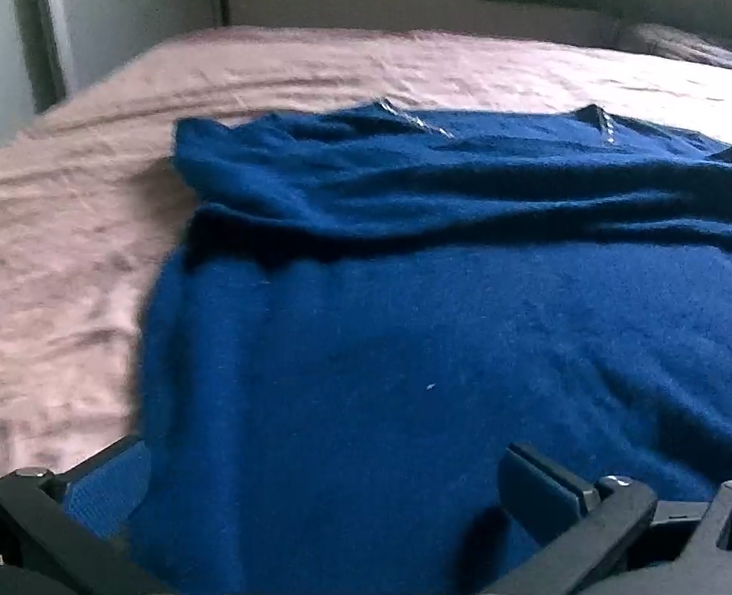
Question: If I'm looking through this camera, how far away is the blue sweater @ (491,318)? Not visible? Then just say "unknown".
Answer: roughly 223 mm

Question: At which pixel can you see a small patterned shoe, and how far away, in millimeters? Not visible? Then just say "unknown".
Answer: unknown

